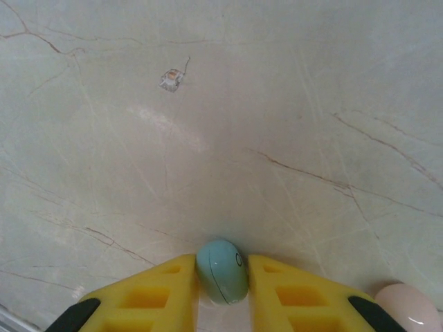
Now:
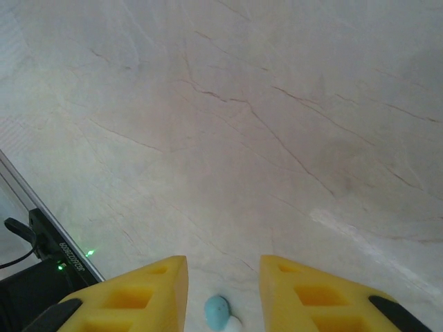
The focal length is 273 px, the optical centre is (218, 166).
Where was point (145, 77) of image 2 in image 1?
out of view
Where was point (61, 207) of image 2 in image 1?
out of view
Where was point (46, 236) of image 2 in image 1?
out of view
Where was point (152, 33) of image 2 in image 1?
out of view
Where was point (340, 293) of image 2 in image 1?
on the gripper
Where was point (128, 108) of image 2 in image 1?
out of view
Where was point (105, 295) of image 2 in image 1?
on the gripper
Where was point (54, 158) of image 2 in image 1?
out of view
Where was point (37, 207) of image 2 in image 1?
out of view
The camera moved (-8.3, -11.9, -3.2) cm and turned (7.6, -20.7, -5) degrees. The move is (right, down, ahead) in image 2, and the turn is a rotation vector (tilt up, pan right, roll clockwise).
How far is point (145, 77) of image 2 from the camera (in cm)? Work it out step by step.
In image 1: out of view, so can't triangulate
Depth: about 17.2 cm
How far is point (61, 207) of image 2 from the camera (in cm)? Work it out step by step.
In image 1: out of view, so can't triangulate
Depth: about 30.4 cm
